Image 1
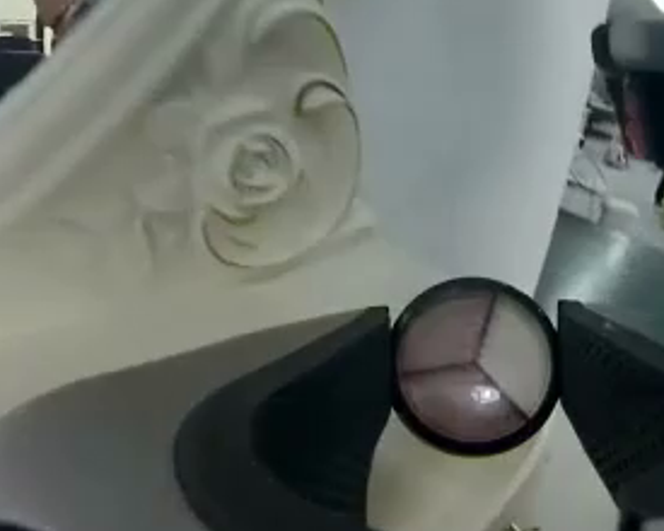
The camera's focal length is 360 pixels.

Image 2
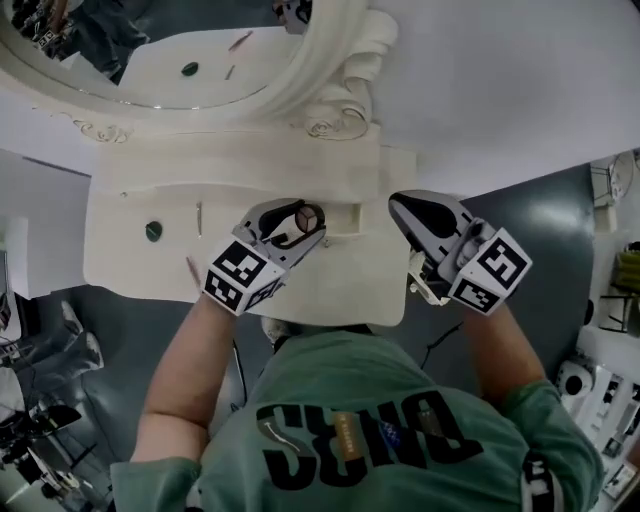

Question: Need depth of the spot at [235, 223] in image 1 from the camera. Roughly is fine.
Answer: 0.24 m.

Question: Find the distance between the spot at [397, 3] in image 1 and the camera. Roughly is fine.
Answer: 0.24 m.

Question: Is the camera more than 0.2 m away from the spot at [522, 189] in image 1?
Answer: Yep.

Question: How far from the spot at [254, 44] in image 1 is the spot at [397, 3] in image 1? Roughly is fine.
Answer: 0.14 m.

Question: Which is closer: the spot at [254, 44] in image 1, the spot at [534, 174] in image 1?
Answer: The spot at [254, 44] in image 1.

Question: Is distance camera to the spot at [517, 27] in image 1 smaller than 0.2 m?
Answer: Nope.

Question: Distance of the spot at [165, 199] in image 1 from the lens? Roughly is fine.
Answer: 0.21 m.

